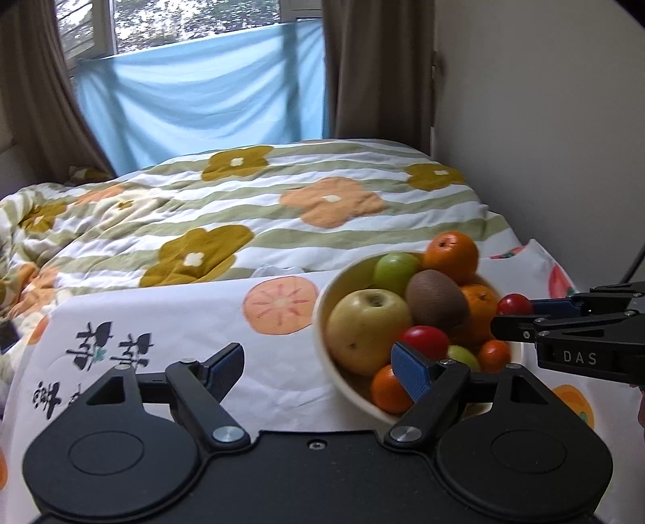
closer one (the white cloth @ x=182, y=331, the flowered quilt @ x=282, y=214)	white cloth
depth reading for the yellow apple @ x=367, y=331 (centimetres)	21
est. distance the yellow apple @ x=367, y=331 to the white cloth @ x=182, y=331 (centimetres)	19
the glossy red tomato @ x=423, y=341 camera depth (centimetres)	19
Euclidean the green apple @ x=395, y=268–the big orange @ x=452, y=252 (centimetres)	6
spatial distance the glossy red tomato @ x=423, y=341 to the brown kiwi @ x=435, y=300 (centimetres)	5
farther from viewpoint the big orange @ x=452, y=252 vs the brown kiwi @ x=435, y=300	big orange
